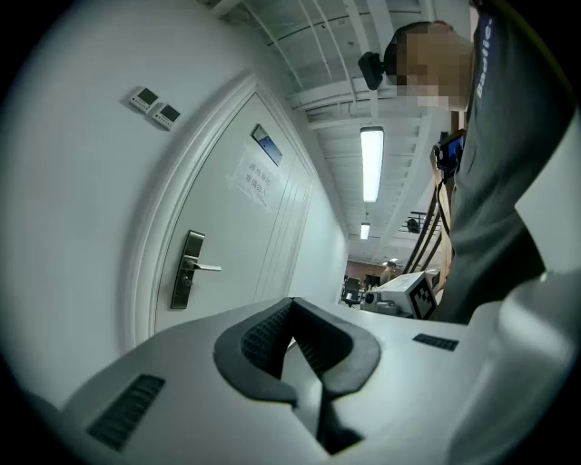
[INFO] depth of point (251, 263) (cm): 80.3
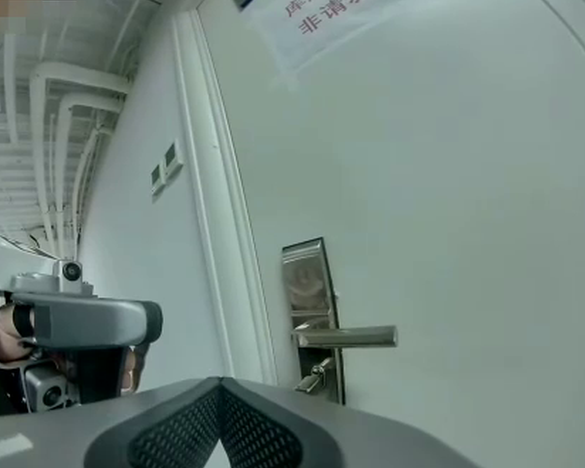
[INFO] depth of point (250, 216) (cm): 39.5
